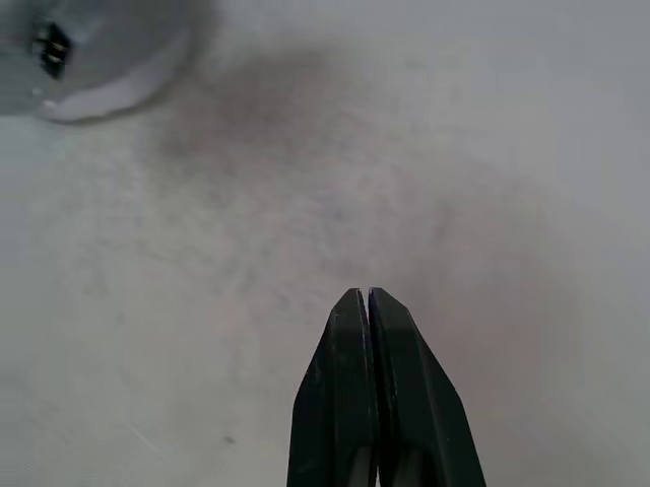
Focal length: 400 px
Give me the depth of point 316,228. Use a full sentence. Point 316,228 has a depth from the camera of 0.185 meters.
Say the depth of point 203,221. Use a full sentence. Point 203,221 sits 0.189 meters from the camera.
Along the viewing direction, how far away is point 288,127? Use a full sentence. The depth of point 288,127 is 0.203 meters.
